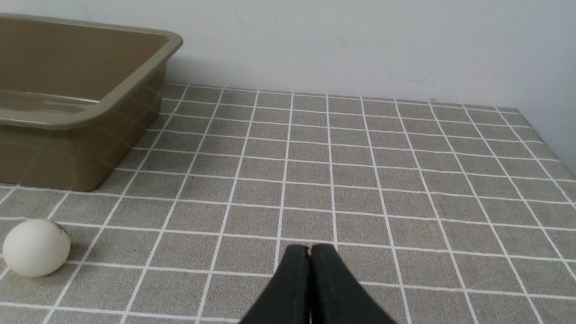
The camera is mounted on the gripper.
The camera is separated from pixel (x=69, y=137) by 327 millimeters.
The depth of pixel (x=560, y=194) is 421 millimeters.
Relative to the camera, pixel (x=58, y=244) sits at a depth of 290 millimeters.
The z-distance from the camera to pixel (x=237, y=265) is 318 millimeters.
